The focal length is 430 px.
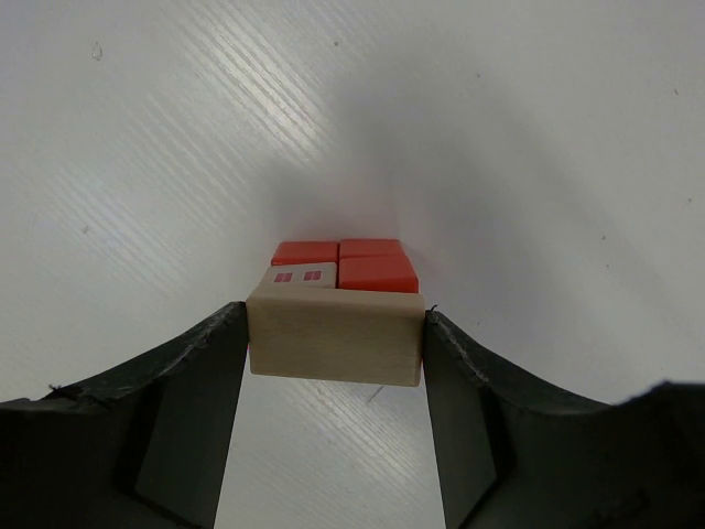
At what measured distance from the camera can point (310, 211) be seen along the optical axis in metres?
0.212

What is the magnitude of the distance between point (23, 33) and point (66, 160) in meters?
0.053

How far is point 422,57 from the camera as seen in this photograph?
191 millimetres

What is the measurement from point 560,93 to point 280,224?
5.69 inches

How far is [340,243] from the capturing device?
0.212 m

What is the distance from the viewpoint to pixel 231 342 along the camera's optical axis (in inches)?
5.03

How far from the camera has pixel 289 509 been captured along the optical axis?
272 millimetres

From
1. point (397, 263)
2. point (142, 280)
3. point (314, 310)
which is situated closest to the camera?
point (314, 310)

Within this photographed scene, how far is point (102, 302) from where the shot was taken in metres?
0.225

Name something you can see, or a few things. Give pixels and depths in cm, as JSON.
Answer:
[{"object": "plain tan wooden slab", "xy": [335, 336], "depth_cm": 14.6}]

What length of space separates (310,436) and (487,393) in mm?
199

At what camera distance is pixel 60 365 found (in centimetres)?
23.6

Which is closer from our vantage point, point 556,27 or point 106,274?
point 556,27

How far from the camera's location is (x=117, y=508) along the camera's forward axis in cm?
7.1

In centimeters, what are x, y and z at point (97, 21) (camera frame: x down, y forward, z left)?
(-10.6, 18.4, 11.0)

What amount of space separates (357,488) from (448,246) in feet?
0.533

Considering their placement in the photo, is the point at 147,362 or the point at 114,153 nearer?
the point at 147,362

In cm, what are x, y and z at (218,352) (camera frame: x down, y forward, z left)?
(2.2, 11.6, 3.6)
